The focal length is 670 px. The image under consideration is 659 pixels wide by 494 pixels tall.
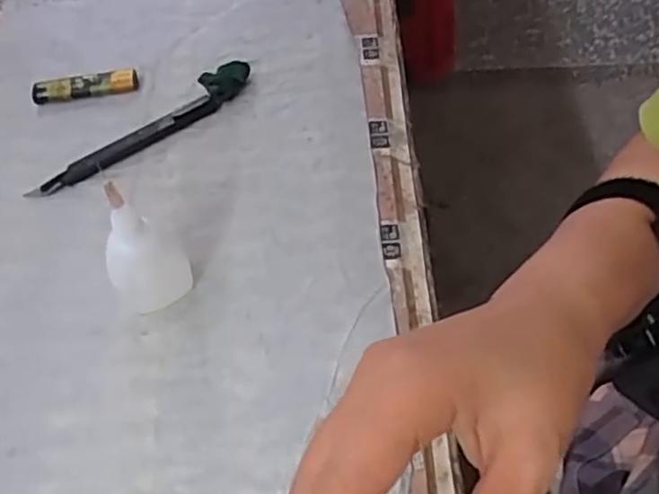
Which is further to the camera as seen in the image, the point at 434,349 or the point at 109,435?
the point at 109,435

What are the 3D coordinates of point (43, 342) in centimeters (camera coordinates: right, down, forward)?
(-17.3, 5.8, 40.6)

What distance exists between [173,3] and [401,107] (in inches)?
9.07

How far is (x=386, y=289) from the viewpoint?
0.41 meters

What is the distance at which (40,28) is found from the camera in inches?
22.82

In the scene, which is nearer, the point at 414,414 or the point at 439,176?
the point at 414,414

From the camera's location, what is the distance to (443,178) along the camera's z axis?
1340mm

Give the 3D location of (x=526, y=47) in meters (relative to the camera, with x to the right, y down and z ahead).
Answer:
(0.458, -0.464, 1.557)

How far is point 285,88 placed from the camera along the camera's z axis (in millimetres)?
520

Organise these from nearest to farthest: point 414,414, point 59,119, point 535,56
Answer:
1. point 414,414
2. point 59,119
3. point 535,56

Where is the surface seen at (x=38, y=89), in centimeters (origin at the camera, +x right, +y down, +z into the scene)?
(-22.5, -12.2, 51.9)

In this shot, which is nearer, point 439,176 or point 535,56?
point 439,176

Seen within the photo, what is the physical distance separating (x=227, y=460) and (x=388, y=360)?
7.75 inches

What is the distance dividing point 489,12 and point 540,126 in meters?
0.34

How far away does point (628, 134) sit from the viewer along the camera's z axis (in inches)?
57.04

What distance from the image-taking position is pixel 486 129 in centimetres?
142.3

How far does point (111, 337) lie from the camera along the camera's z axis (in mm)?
406

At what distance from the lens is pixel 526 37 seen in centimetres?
156.6

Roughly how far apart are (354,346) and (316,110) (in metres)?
0.20

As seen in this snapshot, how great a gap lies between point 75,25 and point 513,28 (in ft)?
4.03

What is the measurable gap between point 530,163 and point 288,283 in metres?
1.09

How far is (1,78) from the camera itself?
54.3 centimetres

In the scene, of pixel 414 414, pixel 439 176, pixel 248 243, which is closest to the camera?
pixel 414 414
